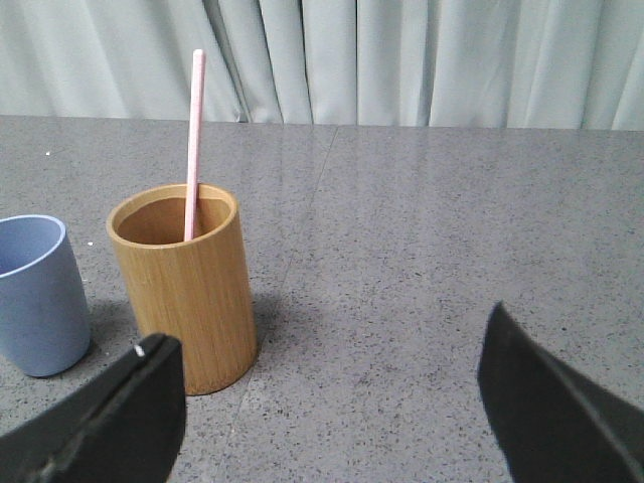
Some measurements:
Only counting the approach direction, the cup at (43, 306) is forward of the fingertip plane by 20.0 centimeters.
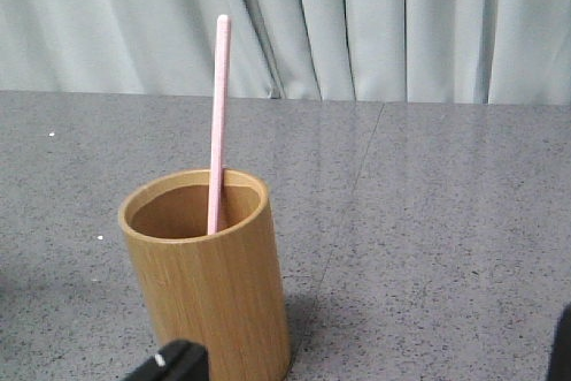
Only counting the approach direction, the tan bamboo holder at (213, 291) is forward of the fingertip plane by 17.5 centimeters.
